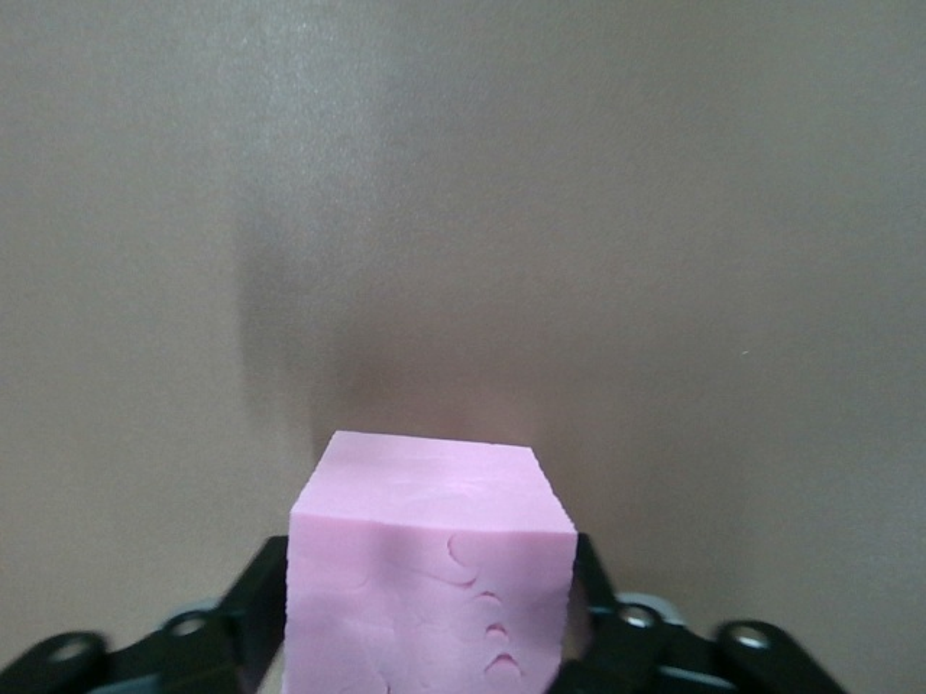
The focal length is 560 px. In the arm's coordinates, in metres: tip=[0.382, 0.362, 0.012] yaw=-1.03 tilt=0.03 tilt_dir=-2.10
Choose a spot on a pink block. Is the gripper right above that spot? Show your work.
Pink block: at (428, 574)
Spot straight below the gripper: (429, 552)
Offset right in the picture ≈ 0.002 m
Offset up in the picture ≈ 0.021 m (measured in the arm's xy plane; from this camera angle, the point appears below the landing spot)
Picture right, in the arm's axes = (cos(yaw), sin(yaw)) = (cos(-1.03), sin(-1.03)) = (0.515, -0.857)
Picture up, in the arm's axes = (-sin(yaw), cos(yaw)) = (0.857, 0.515)
Move = offset right × picture right + offset up × picture up = 0.002 × (0.515, -0.857) + 0.021 × (0.857, 0.515) = (0.019, 0.009) m
Target = tip + move = (0.382, 0.362) + (0.019, 0.009) = (0.401, 0.371) m
Length of the move = √(0.019² + 0.009²) = 0.021 m
Lined up (within 0.02 m)? 0.021 ≥ 0.02, so no
